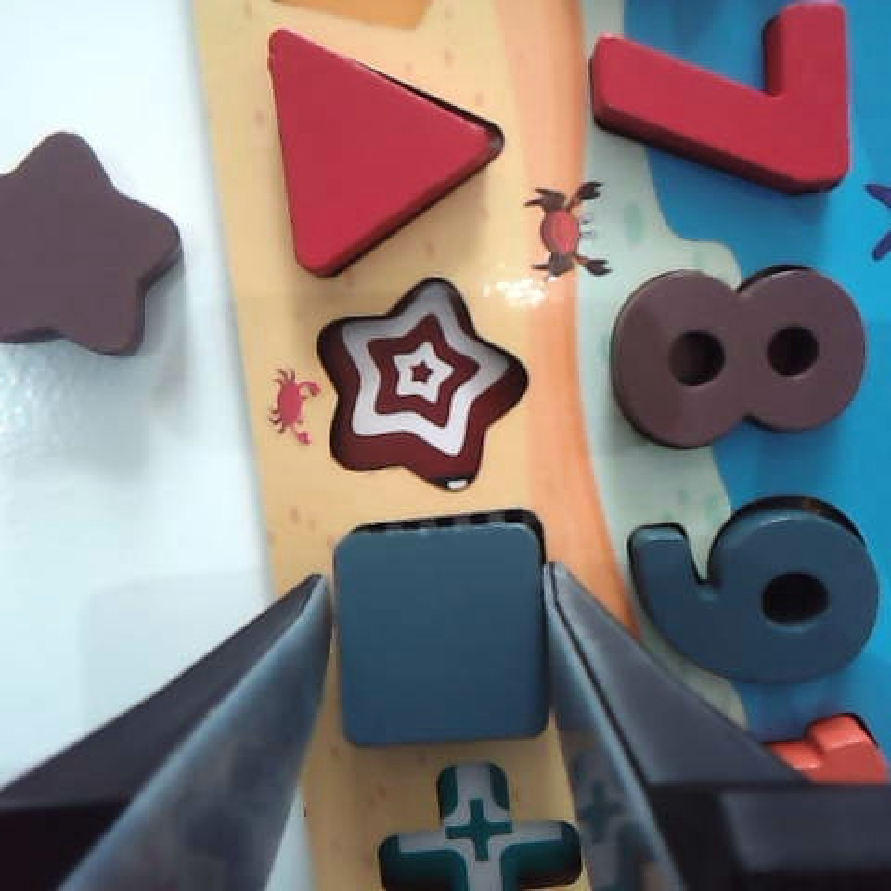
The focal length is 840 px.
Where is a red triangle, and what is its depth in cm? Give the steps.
Location: (374, 149)
Edges: (306, 267), (391, 81)
Apparent span = sqrt((391 - 306)**2 + (267 - 81)**2) = 205 px
Physical span ~ 2.9 cm
Distance = focal length * physical span / apparent span = 840 * 2.9 / 205 = 11.9 cm
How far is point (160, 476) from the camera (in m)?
0.135
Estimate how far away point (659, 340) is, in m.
0.125
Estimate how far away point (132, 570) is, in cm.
13.5
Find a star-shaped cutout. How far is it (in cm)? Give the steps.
Location: (64, 255)
Edges: (37, 148), (89, 347)
Apparent span = sqrt((89 - 37)**2 + (347 - 148)**2) = 206 px
Physical span ~ 2.8 cm
Distance = focal length * physical span / apparent span = 840 * 2.8 / 206 = 11.4 cm
